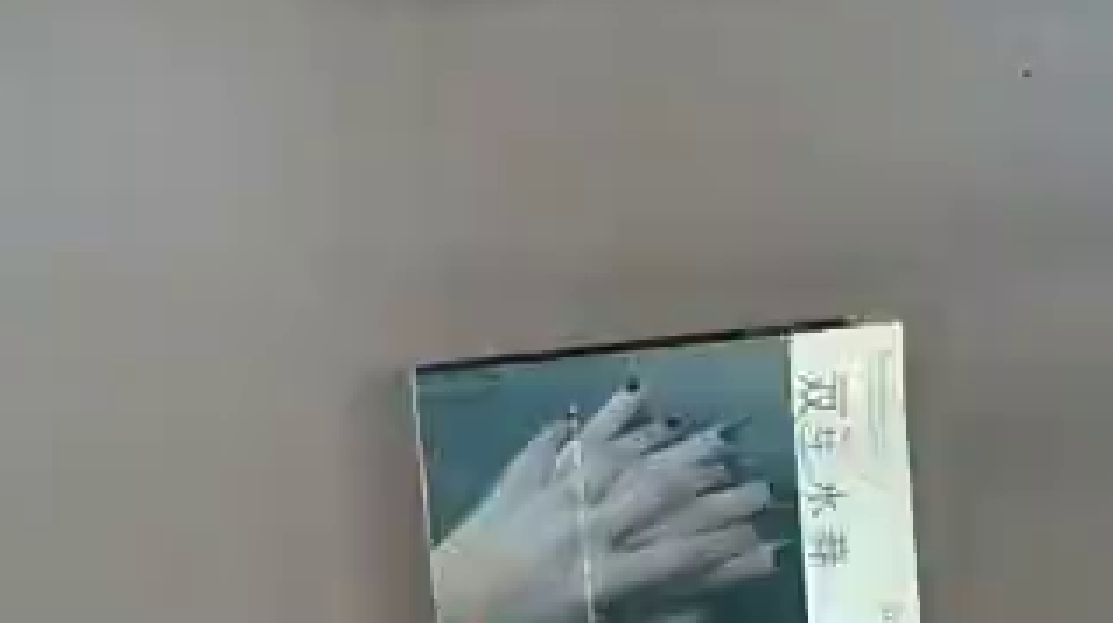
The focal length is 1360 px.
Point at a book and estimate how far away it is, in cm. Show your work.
Location: (673, 530)
Opposite edges: (432, 557), (912, 505)
Size in the image = √((912 - 432)² + (557 - 505)²) = 483 px
Real size ≈ 20.8 cm
Distance = focal length × real size / size in the image = 1360 × 20.8 / 483 = 58.6 cm
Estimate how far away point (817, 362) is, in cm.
57.5
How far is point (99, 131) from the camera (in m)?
0.579
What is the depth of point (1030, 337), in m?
0.590
